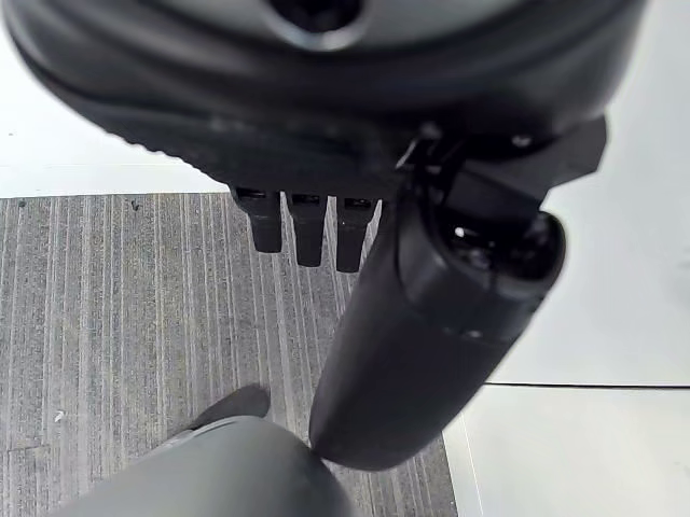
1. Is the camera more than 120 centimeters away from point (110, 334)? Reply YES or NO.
NO.
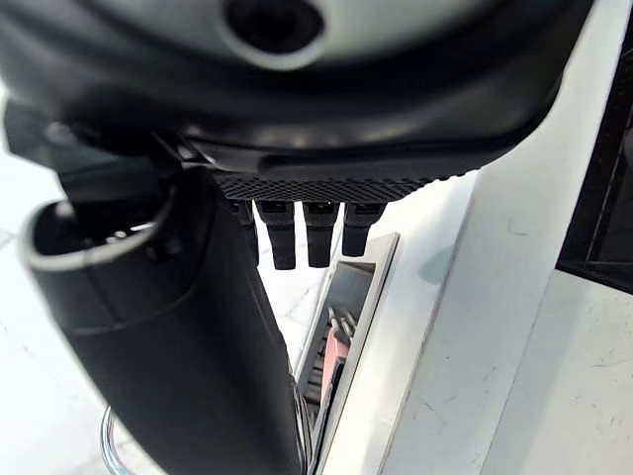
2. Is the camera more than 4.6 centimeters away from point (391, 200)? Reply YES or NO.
YES.
